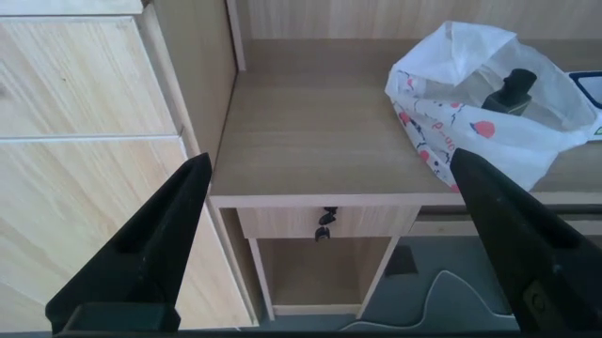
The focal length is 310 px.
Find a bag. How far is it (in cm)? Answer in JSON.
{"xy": [456, 66], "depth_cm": 55.7}
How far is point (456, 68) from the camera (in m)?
0.56
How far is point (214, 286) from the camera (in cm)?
69.7
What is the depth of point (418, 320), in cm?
100.6
